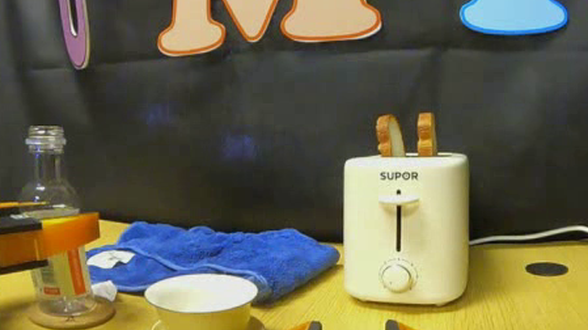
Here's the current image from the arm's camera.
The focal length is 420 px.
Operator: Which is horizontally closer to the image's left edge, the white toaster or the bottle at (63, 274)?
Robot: The bottle
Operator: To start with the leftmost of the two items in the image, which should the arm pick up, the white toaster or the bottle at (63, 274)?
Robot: The bottle
